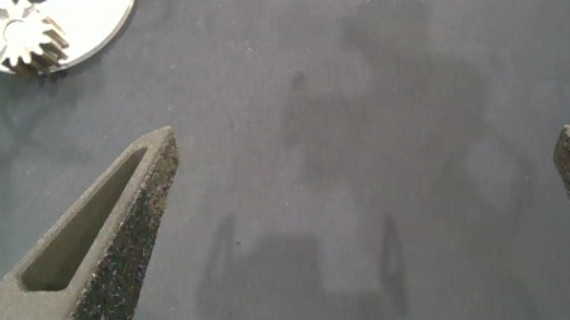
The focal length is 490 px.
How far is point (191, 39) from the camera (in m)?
0.329
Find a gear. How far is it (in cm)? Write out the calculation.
Position in the image: (24, 42)
Opposite edges: (6, 67), (41, 13)
Span in the image = sqrt((41 - 6)**2 + (67 - 13)**2) = 64 px
True span ~ 4.1 cm
Distance from the camera = focal length * true span / span in the image = 490 * 4.1 / 64 = 31.4 cm
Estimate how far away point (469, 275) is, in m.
0.324
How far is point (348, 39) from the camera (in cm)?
33.7
